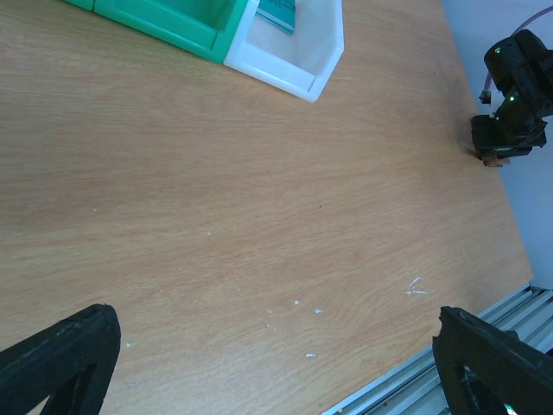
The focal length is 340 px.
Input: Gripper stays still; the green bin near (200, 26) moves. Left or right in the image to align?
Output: Right.
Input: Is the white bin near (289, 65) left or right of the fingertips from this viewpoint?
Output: Right.
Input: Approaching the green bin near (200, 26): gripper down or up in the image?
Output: Up.
